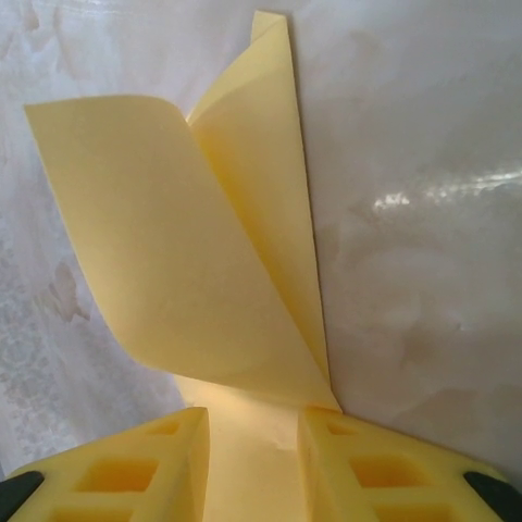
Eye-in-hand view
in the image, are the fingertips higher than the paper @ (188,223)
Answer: no
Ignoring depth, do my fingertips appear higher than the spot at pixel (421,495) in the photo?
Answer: yes
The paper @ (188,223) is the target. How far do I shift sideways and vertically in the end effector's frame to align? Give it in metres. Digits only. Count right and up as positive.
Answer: [-0.013, 0.045]
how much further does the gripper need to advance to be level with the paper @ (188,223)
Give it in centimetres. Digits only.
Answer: 0.7
